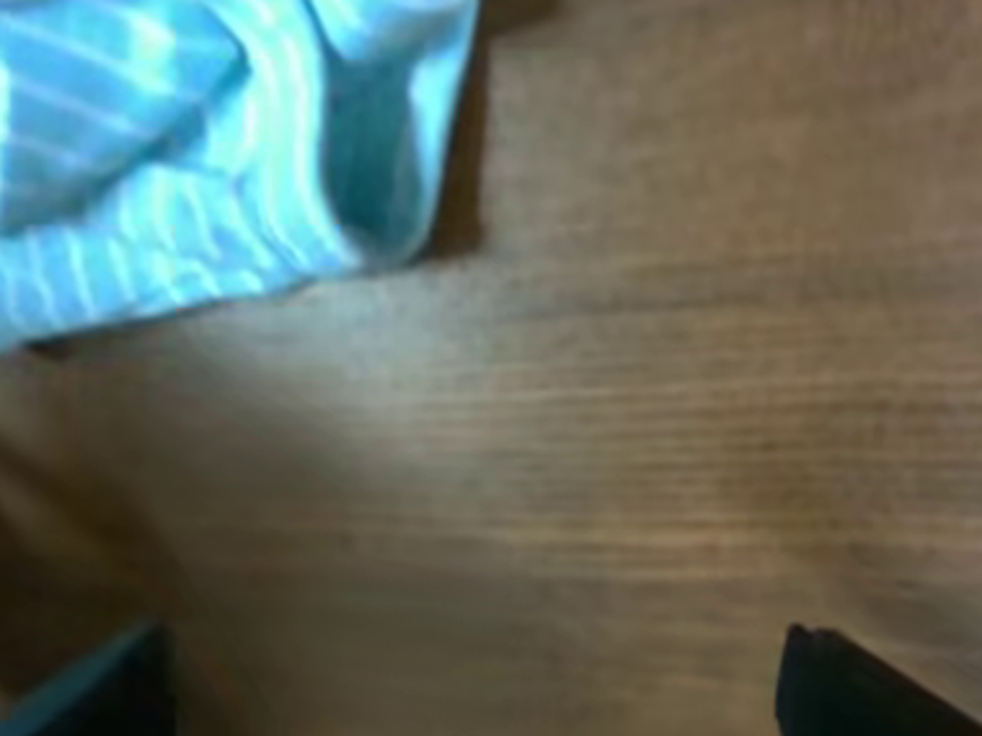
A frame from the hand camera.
1. fingertips to the garment at pixel (68, 112), forward component along the tool axis only?
Around 10 centimeters to go.
2. The garment at pixel (68, 112), relative to the gripper: left side or right side?
Confirmed: left.
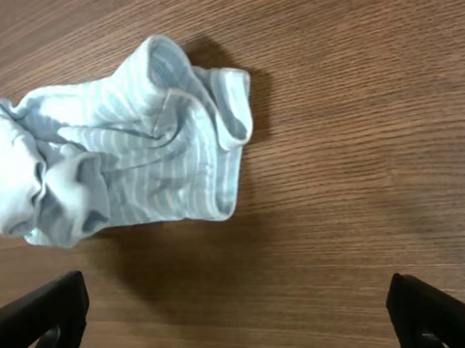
3. fingertips to the garment at pixel (117, 155), forward component along the tool axis only?
Around 12 centimeters to go.
4. The garment at pixel (117, 155), relative to the gripper: left side or right side?
Confirmed: left.
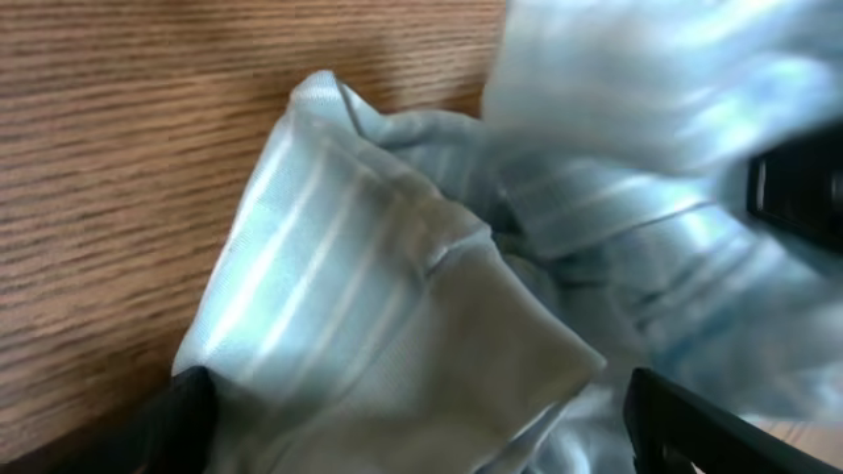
5. fingertips to the cloth at pixel (443, 238), forward component along the tool axis only?
Around 1 centimeter to go.
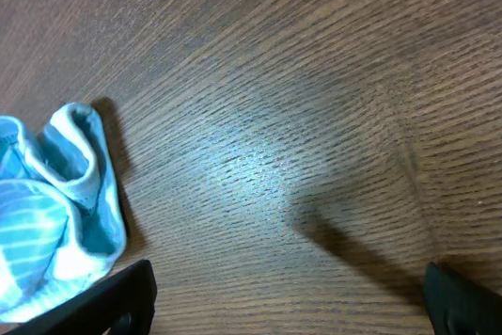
6. fingertips to the garment at pixel (62, 235), forward component along the tool axis only?
Around 7 centimeters to go.
